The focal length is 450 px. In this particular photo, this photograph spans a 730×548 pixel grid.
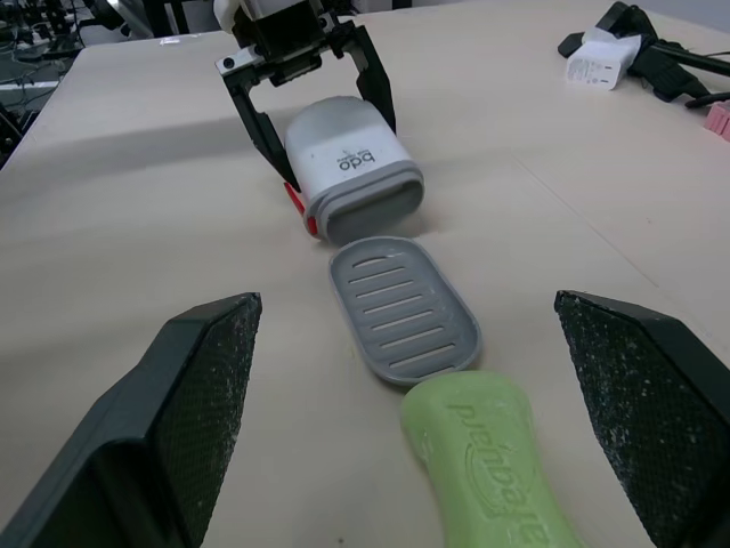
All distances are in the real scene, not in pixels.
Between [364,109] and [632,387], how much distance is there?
24.2 cm

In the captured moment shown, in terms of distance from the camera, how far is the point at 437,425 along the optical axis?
0.501ft

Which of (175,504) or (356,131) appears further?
(356,131)

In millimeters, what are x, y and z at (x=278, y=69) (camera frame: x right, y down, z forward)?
(-52, -121, 258)

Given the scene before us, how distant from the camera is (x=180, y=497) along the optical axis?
0.063 metres

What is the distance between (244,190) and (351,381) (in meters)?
0.180

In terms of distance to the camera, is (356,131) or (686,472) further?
(356,131)

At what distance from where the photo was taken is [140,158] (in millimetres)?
372

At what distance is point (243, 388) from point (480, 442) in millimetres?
89

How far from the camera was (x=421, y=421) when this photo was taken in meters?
0.157

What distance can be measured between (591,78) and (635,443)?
45.2 cm

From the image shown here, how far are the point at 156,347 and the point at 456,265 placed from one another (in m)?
0.206

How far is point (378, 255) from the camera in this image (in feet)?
0.848

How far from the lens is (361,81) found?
0.288 meters

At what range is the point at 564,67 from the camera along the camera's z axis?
481 mm

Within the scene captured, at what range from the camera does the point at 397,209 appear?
263mm

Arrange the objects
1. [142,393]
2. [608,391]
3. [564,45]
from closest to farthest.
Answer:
[142,393], [608,391], [564,45]

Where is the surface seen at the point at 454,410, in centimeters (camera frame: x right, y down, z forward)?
(3.0, 4.7, 15.5)

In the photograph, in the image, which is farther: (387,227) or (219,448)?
(387,227)

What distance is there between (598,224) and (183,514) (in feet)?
0.929

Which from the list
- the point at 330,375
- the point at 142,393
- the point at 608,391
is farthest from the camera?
the point at 330,375

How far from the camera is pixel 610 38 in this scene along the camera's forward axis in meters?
0.431

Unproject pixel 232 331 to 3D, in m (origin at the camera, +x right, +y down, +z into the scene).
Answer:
(-0.026, 0.010, 0.085)
